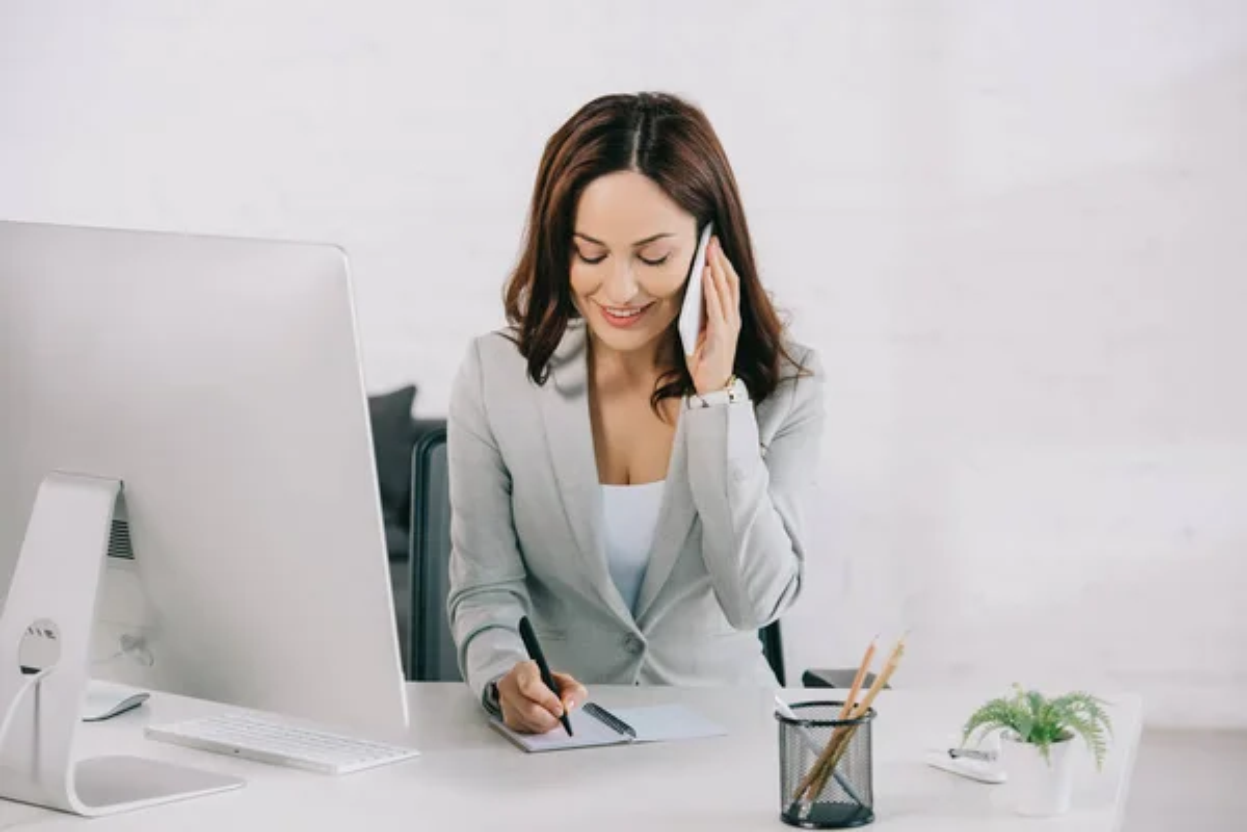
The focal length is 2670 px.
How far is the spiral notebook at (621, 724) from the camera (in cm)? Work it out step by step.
Edges: (499, 733), (704, 715)
Actual size ~ 21.2 cm
Size in pixels = sqrt((704 - 499)**2 + (733 - 715)**2) = 206 px
Depth = focal length * actual size / size in pixels = 2670 * 21.2 / 206 = 274.8 cm
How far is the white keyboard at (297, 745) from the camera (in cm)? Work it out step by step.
Edges: (146, 730), (416, 754)
Actual size ~ 27.3 cm
Size in pixels = sqrt((416 - 146)**2 + (754 - 730)**2) = 271 px
Depth = focal length * actual size / size in pixels = 2670 * 27.3 / 271 = 269.0 cm
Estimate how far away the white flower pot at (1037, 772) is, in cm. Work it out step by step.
Edges: (1031, 743), (1031, 816)
Actual size ~ 6.5 cm
Size in pixels = 816 - 743 = 73 px
Depth = focal length * actual size / size in pixels = 2670 * 6.5 / 73 = 237.7 cm
